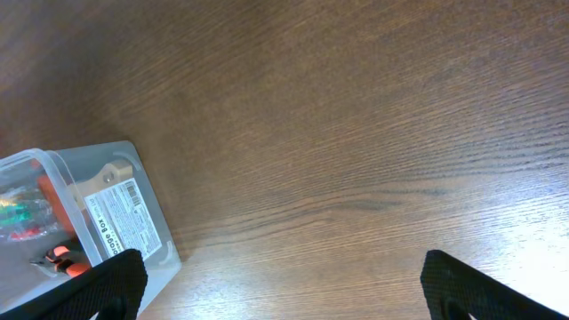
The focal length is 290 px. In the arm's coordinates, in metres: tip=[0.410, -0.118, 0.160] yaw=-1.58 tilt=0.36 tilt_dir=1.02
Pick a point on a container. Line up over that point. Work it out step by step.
Container: pixel (85, 201)
Going straight down, the gripper lands at: (341, 154)
Offset right in the image ≈ -0.206 m
Offset up in the image ≈ -0.040 m
Image right, in the arm's axes = (cos(yaw), sin(yaw)) = (cos(-1.58), sin(-1.58)) = (-0.009, -1.000)
Image up, in the arm's axes = (-sin(yaw), cos(yaw)) = (1.000, -0.009)
Move = offset right · image right + offset up · image up = -0.206 · (-0.009, -1.000) + (-0.040) · (1.000, -0.009) = (-0.038, 0.206) m
Target = tip + move = (0.410, -0.118) + (-0.038, 0.206) = (0.372, 0.088) m
Length of the move = √((-0.038)² + 0.206²) = 0.209 m
Lined up already (within 0.02 m)? 0.209 ≥ 0.02, so no
